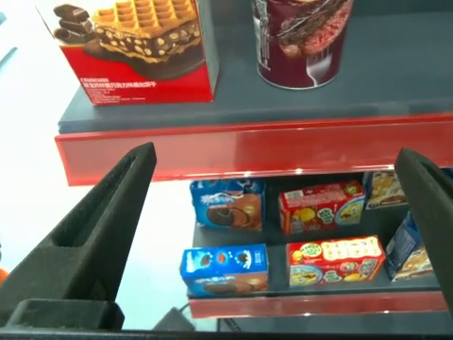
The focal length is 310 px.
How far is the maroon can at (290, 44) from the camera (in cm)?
22.6
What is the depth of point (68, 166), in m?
0.23
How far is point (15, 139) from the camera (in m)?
1.64
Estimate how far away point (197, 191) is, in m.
0.58
